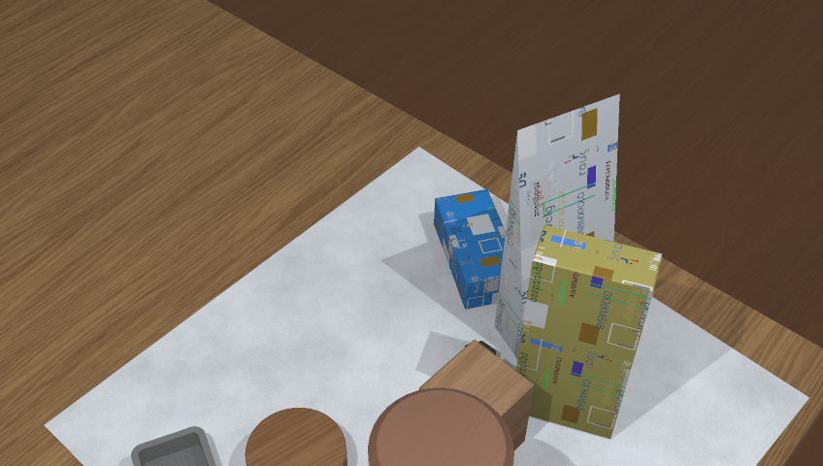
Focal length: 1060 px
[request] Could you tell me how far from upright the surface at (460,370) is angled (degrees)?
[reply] 90 deg.
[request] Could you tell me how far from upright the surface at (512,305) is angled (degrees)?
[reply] 0 deg.
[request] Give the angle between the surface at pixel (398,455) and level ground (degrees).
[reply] 0 deg.
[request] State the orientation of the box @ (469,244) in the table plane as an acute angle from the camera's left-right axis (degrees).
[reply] 76 deg.
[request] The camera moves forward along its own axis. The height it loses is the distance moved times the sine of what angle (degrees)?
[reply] 48 deg.
